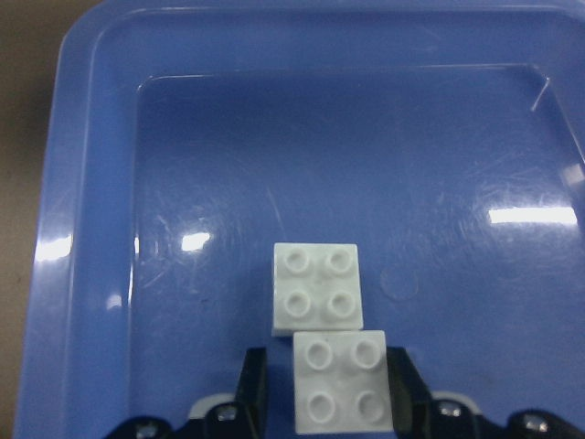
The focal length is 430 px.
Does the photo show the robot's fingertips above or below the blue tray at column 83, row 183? below
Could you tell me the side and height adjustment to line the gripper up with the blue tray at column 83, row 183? 9.0 cm left; 7.1 cm up
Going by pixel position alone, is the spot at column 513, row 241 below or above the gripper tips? above
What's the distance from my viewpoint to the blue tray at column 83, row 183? 15.8 cm
